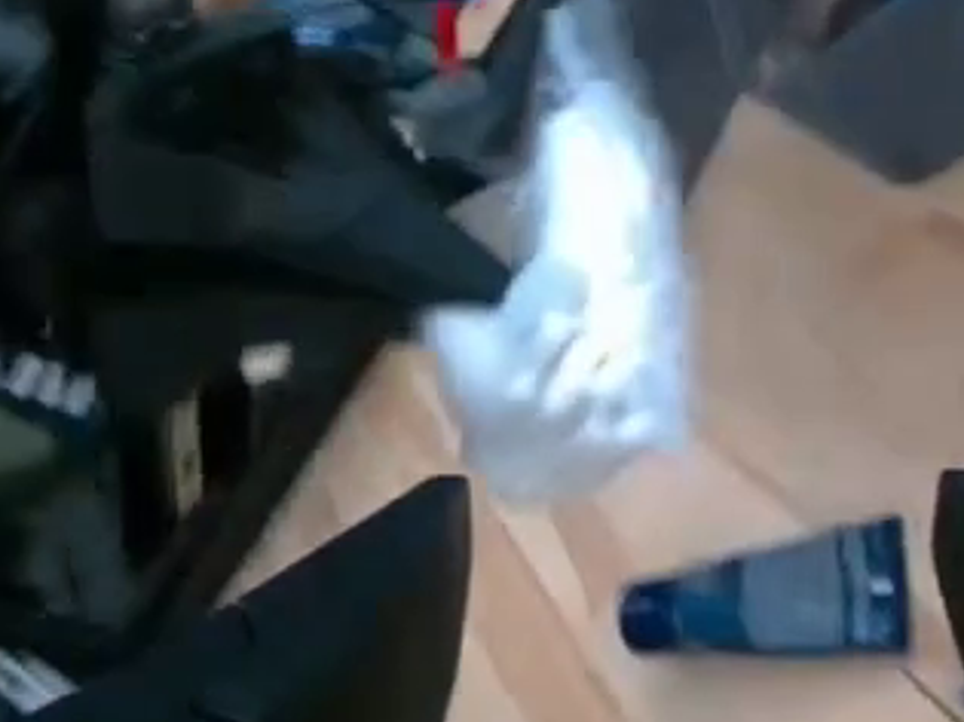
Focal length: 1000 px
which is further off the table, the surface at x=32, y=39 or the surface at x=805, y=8 surface at x=32, y=39
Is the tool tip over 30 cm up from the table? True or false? False
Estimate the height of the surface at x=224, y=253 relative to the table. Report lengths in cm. 22.5
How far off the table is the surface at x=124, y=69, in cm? 25.5
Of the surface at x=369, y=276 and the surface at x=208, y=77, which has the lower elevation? surface at x=369, y=276
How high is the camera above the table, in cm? 28.4
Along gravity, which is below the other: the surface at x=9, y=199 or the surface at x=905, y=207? surface at x=905, y=207
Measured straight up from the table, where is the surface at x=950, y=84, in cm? 3.9
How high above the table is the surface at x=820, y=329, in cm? 0.0
